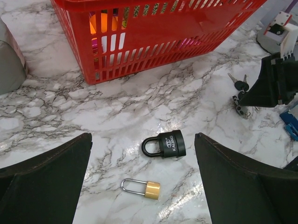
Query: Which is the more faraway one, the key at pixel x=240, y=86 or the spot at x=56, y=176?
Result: The key at pixel x=240, y=86 lies farther out.
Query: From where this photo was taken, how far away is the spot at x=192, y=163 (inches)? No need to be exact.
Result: Its depth is about 16 inches.
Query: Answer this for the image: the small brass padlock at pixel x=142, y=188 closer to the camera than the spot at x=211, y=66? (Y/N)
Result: Y.
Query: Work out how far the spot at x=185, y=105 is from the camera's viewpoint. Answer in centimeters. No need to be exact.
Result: It's 45 centimeters away.
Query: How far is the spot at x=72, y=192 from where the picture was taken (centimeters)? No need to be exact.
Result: 11 centimeters from the camera.
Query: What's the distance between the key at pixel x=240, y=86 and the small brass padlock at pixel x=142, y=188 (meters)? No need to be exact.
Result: Somewhere around 0.39 meters.
